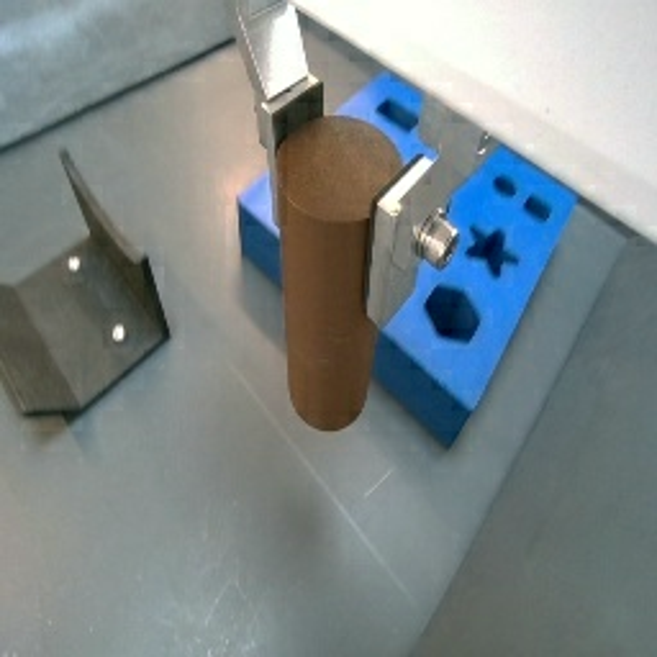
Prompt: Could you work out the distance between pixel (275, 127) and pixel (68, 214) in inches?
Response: Looks like 14.0 inches.

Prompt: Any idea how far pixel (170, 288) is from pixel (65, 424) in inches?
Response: 4.6 inches

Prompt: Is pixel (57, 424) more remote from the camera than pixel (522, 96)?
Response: Yes.

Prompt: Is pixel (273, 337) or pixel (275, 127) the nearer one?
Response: Looks like pixel (275, 127).

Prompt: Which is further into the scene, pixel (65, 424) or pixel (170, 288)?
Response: It's pixel (170, 288).

